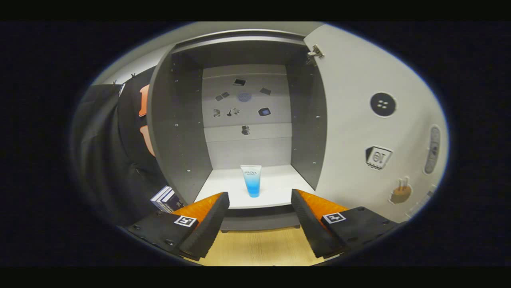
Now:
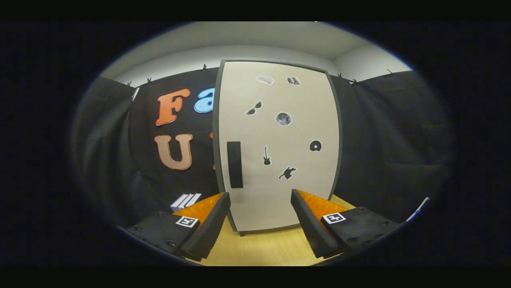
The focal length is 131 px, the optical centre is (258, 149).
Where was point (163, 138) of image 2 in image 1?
[145, 131]
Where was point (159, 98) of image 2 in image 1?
[141, 90]
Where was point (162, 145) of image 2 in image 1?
[145, 138]
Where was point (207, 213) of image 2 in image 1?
on the gripper
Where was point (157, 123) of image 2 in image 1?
[140, 114]
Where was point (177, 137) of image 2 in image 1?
hidden
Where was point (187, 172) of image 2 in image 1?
hidden
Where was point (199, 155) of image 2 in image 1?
hidden
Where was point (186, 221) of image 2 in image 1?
on the gripper
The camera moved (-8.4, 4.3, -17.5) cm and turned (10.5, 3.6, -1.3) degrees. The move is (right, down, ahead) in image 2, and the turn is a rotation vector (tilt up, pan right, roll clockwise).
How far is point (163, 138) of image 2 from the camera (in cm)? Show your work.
Match in image 1: (145, 131)
Lens distortion: too large to triangulate
Estimated depth ≈ 71.3 cm
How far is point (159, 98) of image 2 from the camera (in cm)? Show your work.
Match in image 1: (141, 90)
Lens distortion: too large to triangulate
Estimated depth ≈ 69.8 cm
